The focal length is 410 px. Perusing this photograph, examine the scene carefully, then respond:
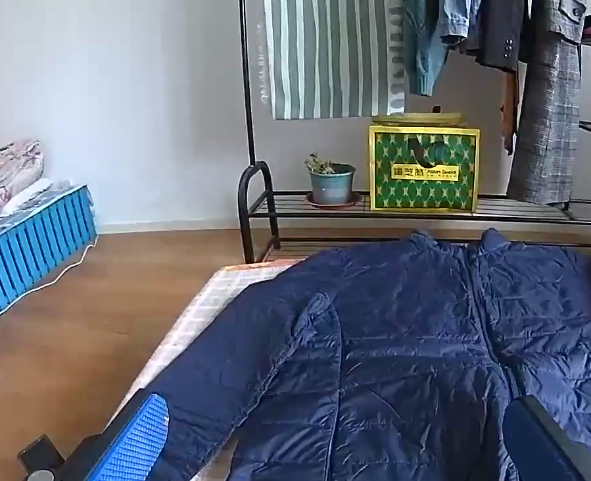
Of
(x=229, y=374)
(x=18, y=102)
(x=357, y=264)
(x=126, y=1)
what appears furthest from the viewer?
(x=18, y=102)

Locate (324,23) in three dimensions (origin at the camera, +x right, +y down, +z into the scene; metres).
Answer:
(0.075, -0.671, 1.121)

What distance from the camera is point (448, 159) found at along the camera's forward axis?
1.129 meters

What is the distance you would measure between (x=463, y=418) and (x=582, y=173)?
1580mm

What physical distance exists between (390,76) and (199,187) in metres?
1.094

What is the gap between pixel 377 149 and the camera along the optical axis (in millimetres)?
1184

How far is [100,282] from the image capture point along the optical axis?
1.566 meters

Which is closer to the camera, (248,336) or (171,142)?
(248,336)

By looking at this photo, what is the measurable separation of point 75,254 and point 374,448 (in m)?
1.951

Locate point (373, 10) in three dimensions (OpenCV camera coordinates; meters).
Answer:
(0.216, -0.699, 1.070)

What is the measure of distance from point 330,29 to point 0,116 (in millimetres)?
2116

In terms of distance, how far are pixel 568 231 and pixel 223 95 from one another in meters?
1.647

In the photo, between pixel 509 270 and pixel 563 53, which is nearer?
pixel 509 270

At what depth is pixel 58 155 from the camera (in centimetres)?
198.0

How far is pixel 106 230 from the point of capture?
6.913ft

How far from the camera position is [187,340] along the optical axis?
636 mm

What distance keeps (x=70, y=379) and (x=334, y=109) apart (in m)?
1.139

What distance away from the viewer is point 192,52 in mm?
1642

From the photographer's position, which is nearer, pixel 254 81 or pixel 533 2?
pixel 533 2

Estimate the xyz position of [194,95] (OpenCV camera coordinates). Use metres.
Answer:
(-0.460, -0.661, 1.721)

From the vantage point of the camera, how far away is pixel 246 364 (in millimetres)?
529

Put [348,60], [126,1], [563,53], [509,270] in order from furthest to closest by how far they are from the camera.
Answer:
[126,1]
[348,60]
[563,53]
[509,270]

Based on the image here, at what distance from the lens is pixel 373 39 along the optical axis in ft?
3.632
